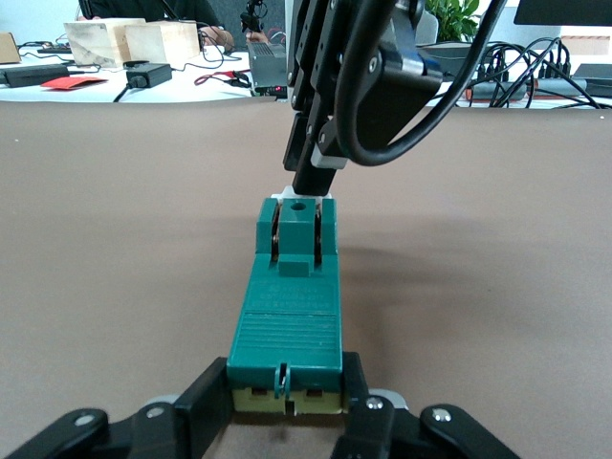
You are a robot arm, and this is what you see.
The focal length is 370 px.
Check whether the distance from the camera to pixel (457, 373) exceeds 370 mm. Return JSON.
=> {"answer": false}
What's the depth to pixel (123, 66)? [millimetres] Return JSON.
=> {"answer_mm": 899}
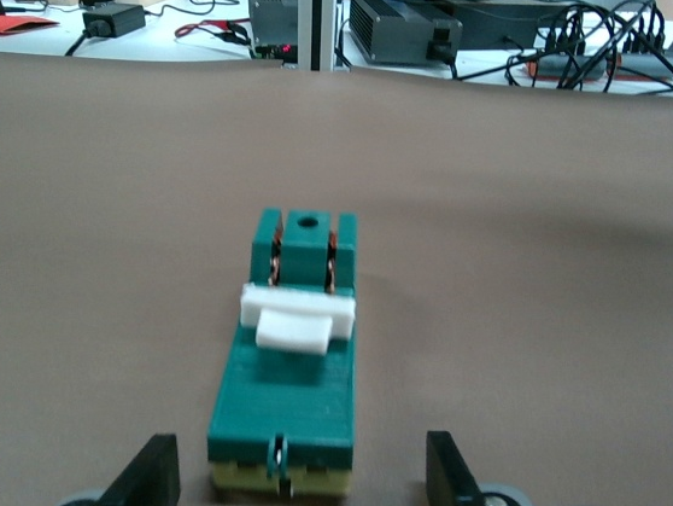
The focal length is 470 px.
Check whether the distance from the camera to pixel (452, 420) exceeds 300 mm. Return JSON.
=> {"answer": false}
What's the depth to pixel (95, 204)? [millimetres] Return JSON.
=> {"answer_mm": 281}
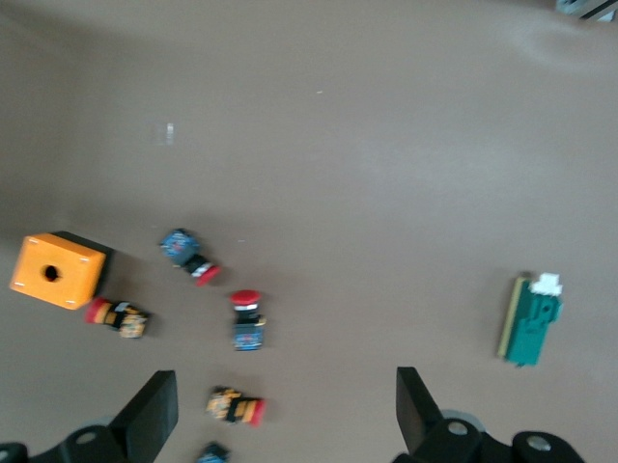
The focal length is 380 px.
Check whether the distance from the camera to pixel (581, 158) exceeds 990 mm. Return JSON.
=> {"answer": false}
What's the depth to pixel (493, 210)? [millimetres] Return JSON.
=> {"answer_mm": 520}
